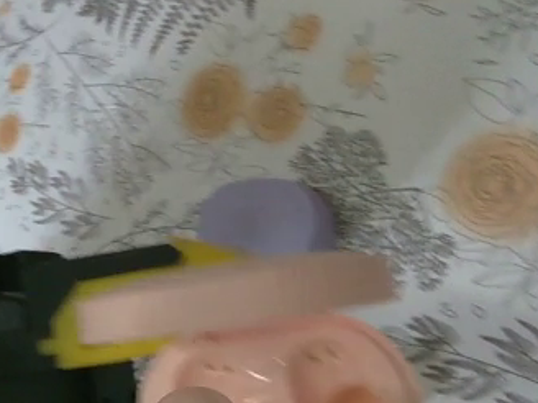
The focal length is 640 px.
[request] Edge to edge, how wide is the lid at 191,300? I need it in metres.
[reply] about 0.010 m
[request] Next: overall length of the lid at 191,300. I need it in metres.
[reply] about 0.055 m
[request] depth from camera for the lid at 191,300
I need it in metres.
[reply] about 0.103 m
